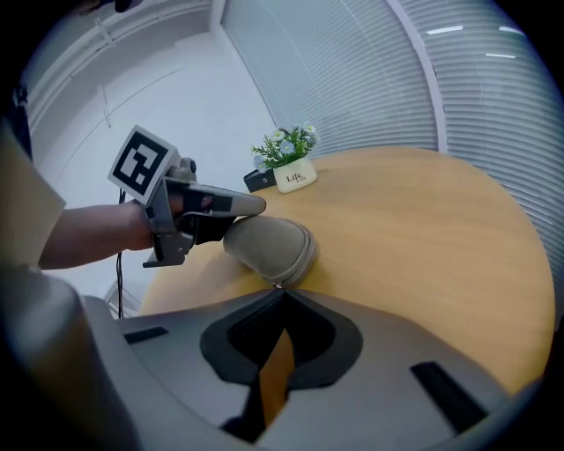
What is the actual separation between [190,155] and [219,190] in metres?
1.350

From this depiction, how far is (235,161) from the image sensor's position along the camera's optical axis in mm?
1205

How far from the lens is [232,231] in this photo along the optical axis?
0.178 metres

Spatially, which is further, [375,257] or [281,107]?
[281,107]

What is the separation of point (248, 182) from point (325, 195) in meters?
0.424

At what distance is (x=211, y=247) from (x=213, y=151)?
1.198m

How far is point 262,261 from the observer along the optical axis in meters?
0.138

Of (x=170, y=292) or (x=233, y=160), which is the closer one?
(x=170, y=292)

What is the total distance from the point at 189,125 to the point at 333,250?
1.571 meters

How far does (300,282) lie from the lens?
135 mm

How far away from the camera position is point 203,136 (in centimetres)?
101.8

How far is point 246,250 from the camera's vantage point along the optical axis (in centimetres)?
14.9

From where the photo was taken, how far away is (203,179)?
1151 mm

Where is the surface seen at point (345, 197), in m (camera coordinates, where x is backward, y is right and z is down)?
(-0.238, 0.117, -0.052)

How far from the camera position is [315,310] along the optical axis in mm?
72

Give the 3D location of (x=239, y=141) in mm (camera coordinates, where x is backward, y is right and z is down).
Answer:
(-1149, -437, -820)

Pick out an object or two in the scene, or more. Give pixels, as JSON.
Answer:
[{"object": "round wooden table", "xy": [415, 229]}, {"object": "grey-brown glasses case", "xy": [272, 246]}]

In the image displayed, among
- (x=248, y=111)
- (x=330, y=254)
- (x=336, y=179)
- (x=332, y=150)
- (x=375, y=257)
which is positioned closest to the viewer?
(x=375, y=257)
